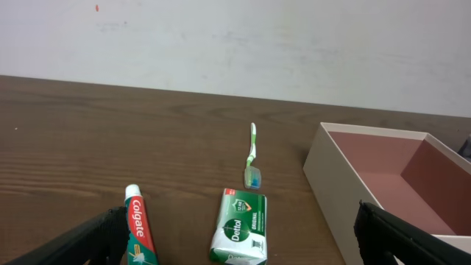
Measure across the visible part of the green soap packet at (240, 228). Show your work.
Real size ≈ 5.3 cm
Edge pixels: (217, 224), (265, 233)
Size in the image = √((265 − 217)² + (233 − 224)²) = 49 px
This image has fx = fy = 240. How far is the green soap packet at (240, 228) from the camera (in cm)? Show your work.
Distance from the camera = focal length × real size ÷ size in the image = 240 × 5.3 ÷ 49 = 26.0 cm
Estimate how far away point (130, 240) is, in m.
0.24
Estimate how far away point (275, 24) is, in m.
0.54
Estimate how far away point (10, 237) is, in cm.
24.1
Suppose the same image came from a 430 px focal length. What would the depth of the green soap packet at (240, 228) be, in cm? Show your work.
Distance from the camera = focal length × real size ÷ size in the image = 430 × 5.3 ÷ 49 = 46.5 cm
